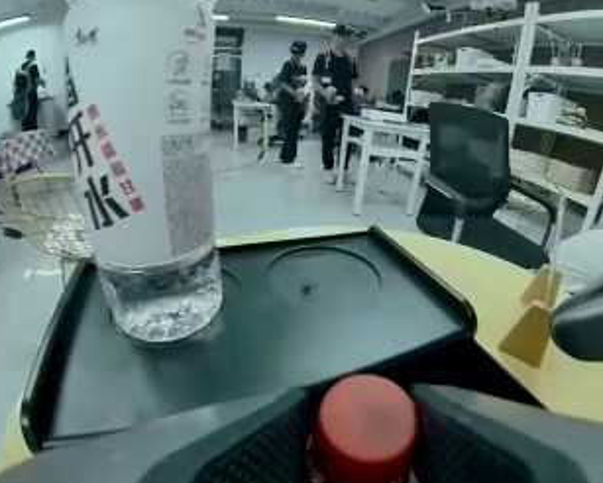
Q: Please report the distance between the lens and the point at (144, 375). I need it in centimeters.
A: 12.9
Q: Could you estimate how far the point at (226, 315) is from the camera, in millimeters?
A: 169
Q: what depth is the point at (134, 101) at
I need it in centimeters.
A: 10.0
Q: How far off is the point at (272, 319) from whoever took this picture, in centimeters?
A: 16.8
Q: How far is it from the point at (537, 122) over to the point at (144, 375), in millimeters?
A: 2633
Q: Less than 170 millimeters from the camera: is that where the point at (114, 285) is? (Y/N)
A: Y
